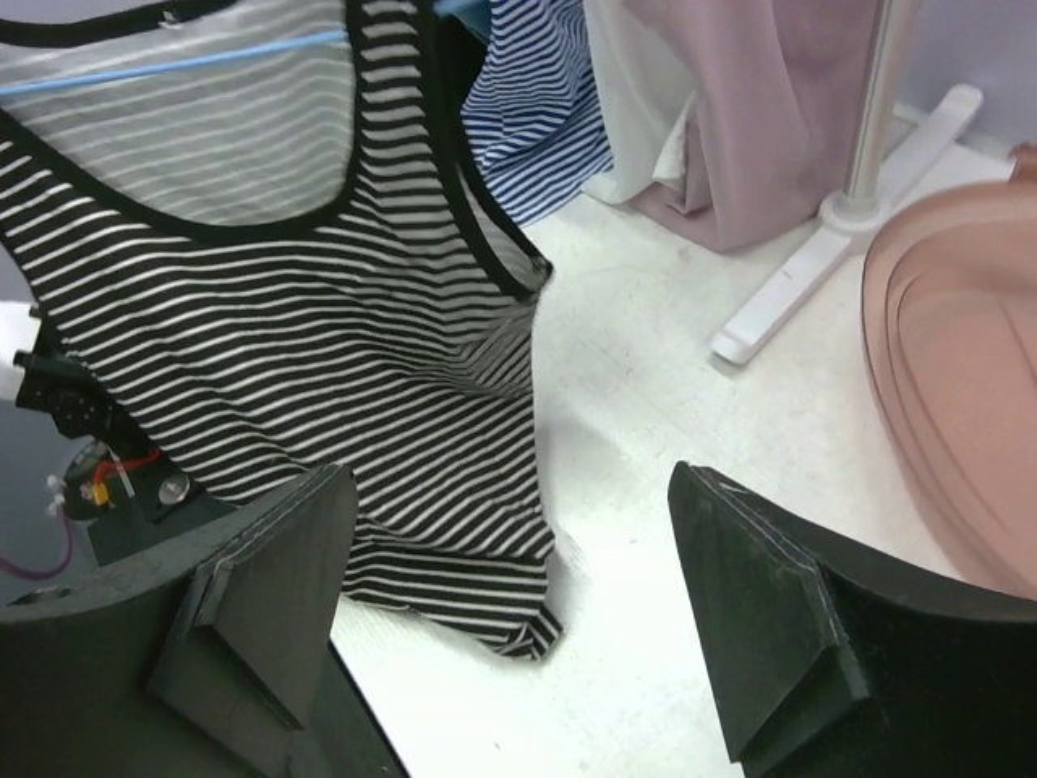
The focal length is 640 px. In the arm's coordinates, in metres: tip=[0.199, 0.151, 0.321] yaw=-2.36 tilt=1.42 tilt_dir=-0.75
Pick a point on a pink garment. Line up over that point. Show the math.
Pink garment: pixel (780, 65)
Spot straight below the gripper: (613, 666)
Error right in the image ≈ 0.154 m
Error up in the image ≈ 0.351 m
Image right, in the arm's axes = (cos(yaw), sin(yaw)) = (cos(-2.36), sin(-2.36)) = (-0.710, -0.704)
Image up, in the arm's axes = (-sin(yaw), cos(yaw)) = (0.704, -0.710)
Move = error right × image right + error up × image up = 0.154 × (-0.710, -0.704) + 0.351 × (0.704, -0.710) = (0.138, -0.358) m
New position = tip + move = (0.199, 0.151) + (0.138, -0.358) = (0.337, -0.207) m
Distance to move = √(0.138² + (-0.358)²) = 0.384 m
Lined up before moving (within 0.02 m)? 0.384 ≥ 0.02, so no
